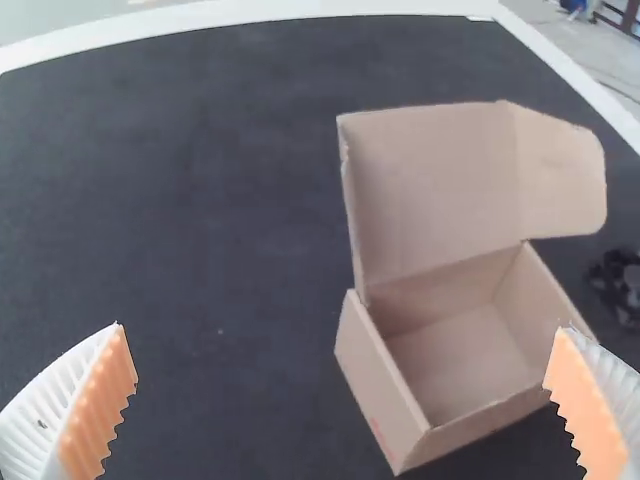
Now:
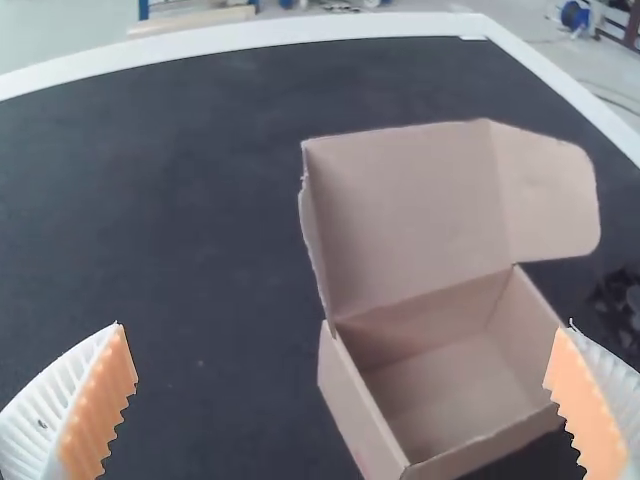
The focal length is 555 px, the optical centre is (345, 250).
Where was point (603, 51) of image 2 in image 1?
[599, 34]
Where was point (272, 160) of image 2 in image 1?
[288, 132]
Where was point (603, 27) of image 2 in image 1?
[601, 11]
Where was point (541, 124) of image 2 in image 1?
[545, 106]
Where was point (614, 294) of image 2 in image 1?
[613, 272]
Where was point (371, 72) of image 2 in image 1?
[381, 49]
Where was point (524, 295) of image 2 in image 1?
[535, 270]
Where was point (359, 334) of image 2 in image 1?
[384, 301]
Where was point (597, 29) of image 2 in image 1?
[595, 13]
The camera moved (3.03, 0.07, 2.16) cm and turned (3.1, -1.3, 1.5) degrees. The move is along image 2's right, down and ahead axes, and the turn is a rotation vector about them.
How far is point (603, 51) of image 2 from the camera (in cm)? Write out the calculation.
Match in image 1: (599, 34)
Lens distortion: too large to triangulate
Depth by eye ≈ 302.9 cm
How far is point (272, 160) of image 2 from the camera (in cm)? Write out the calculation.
Match in image 1: (288, 132)
Lens distortion: small
Corrected for the turn = (288, 132) rotated by (-3.1, 1.3, -1.5) degrees = (299, 165)
Parallax in x = 299 - 272 = 27 px
Pixels from centre = 299 - 345 = -46 px
Depth = (focal length × move right - pixels from centre × move ahead) / parallax = (555 × 3.03 - (-46) × 2.16) / 27 = (1681.65 - (-99.36)) / 27 = 1781.01 / 27 = 66.0 cm
